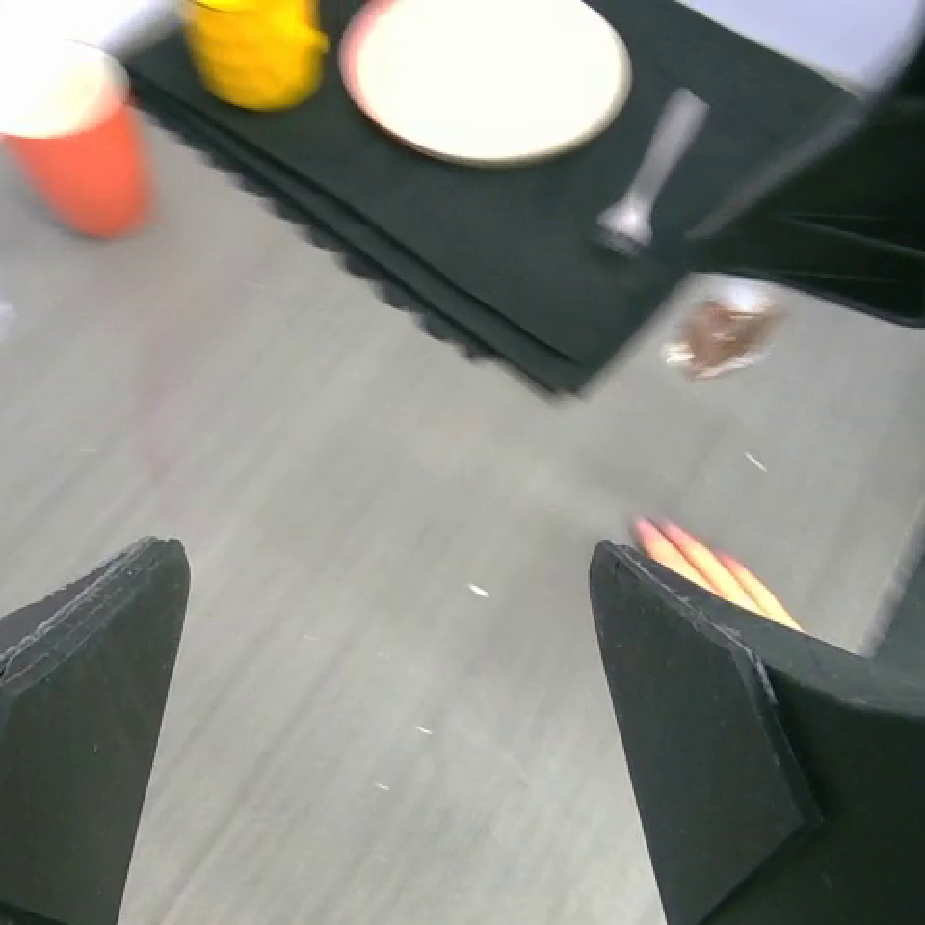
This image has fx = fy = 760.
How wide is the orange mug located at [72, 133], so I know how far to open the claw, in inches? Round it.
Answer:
3 in
